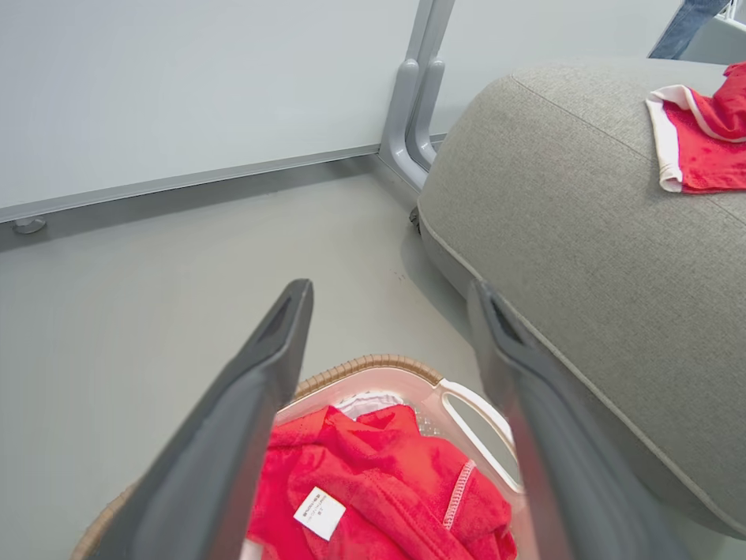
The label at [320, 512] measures 0.03m across.
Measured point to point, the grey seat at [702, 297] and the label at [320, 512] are 0.35m apart.
